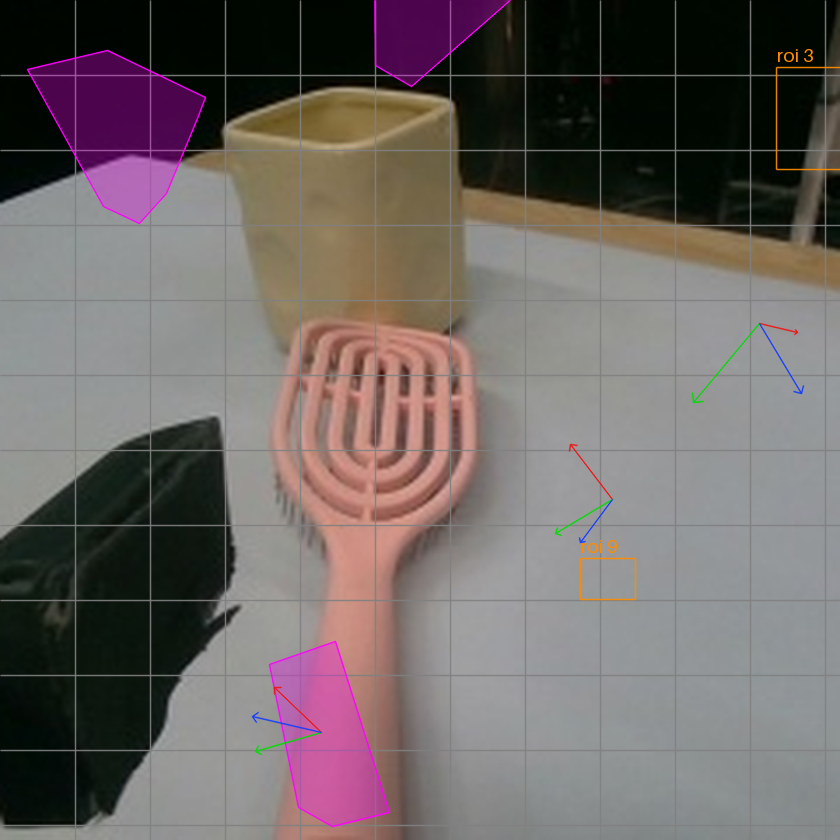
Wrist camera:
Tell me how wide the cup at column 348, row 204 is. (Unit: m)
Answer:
approx. 0.097 m
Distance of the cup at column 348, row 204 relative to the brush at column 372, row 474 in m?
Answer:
approx. 0.115 m
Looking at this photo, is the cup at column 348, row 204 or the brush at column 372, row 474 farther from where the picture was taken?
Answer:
the cup
